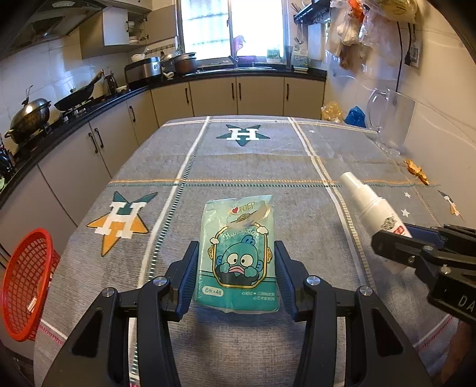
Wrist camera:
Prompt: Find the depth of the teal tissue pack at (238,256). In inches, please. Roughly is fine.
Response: 4 in.

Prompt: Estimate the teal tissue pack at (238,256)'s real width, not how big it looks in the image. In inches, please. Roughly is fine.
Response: 2 in.

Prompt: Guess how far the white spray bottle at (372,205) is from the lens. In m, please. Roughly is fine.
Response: 0.11 m.

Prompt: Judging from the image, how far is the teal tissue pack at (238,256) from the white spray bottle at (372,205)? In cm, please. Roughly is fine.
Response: 11 cm.

